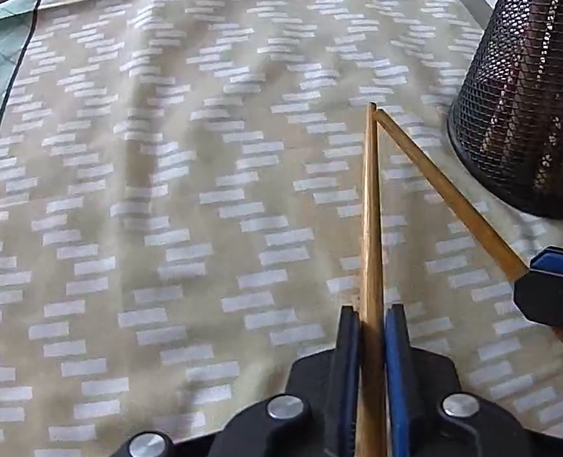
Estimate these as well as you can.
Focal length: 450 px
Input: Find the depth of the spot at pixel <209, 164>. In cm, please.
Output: 17.1 cm.
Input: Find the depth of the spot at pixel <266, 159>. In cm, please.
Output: 17.3 cm.
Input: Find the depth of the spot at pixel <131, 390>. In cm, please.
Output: 12.5 cm.
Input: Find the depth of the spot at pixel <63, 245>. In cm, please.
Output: 15.1 cm.
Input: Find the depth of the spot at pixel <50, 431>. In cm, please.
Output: 11.6 cm.
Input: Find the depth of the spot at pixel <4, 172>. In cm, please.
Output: 16.7 cm.
